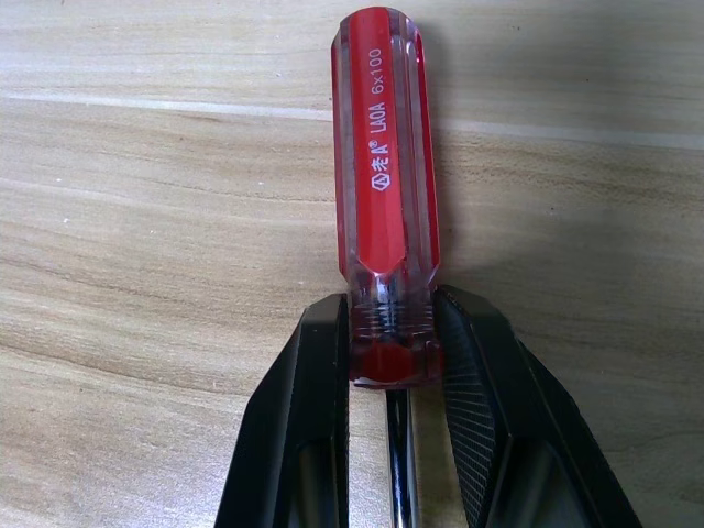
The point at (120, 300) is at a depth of 4.8 in.
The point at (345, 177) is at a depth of 3.9 in.
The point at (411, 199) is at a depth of 3.7 in.
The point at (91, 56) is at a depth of 5.8 in.
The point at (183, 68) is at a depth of 5.5 in.
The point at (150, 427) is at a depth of 4.4 in.
